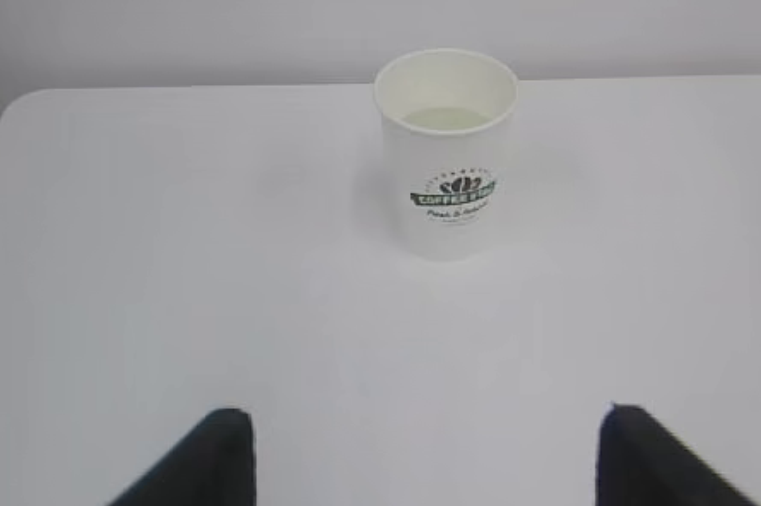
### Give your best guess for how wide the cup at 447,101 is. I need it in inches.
approximately 2.8 in

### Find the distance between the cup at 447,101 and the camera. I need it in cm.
approximately 53.5 cm

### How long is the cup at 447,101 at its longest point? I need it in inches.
approximately 5.2 in

